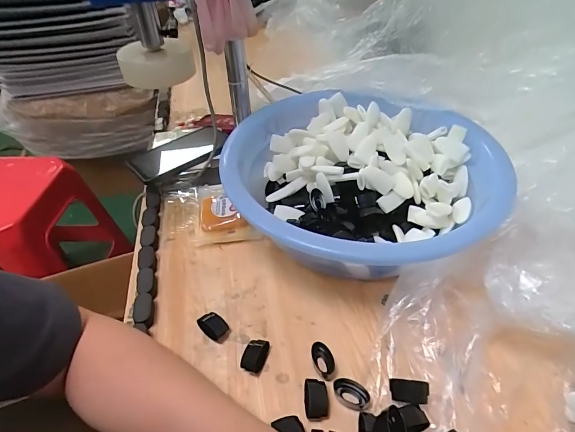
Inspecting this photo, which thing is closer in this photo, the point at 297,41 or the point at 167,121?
the point at 167,121

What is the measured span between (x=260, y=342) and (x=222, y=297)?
0.269 feet

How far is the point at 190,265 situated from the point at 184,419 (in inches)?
8.95

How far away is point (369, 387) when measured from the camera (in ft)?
1.107

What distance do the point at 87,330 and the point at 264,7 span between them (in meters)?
1.263

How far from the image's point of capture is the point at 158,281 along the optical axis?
44.7cm

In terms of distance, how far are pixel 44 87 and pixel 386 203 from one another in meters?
1.380

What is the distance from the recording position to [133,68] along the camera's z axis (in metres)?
0.466

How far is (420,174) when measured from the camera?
0.489 m

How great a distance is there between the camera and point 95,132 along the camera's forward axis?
4.568 feet

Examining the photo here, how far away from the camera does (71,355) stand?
290 mm

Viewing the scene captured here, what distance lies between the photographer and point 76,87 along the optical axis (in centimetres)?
130.7

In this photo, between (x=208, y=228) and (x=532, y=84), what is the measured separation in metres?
0.458

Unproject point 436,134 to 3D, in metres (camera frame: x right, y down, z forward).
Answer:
(0.213, -0.116, 0.508)

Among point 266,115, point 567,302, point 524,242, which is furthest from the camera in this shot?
point 266,115

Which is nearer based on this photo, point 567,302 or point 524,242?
point 567,302

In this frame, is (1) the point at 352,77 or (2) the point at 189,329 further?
(1) the point at 352,77

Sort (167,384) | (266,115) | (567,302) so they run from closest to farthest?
(167,384) < (567,302) < (266,115)

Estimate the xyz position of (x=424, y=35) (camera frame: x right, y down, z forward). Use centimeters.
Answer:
(26.9, -35.3, 69.5)

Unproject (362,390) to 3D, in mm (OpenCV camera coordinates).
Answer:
(69, 162, 328)

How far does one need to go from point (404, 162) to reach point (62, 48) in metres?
1.325

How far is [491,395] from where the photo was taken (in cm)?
32.4

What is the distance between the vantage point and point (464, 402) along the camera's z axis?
0.314 m
